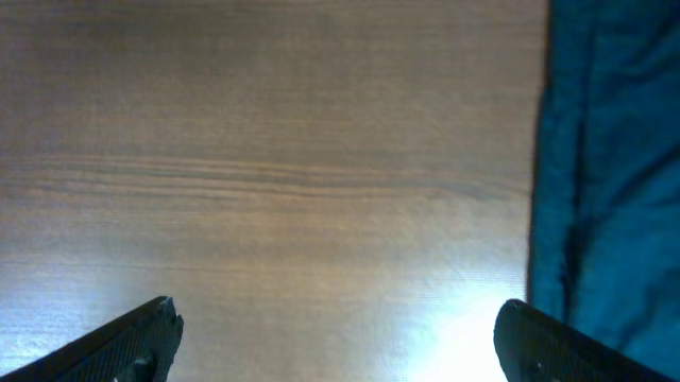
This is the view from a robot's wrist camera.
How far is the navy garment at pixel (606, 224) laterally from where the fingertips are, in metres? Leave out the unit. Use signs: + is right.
0.224
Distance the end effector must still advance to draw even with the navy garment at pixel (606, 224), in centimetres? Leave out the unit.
17.8
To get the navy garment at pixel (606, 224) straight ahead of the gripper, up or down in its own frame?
down
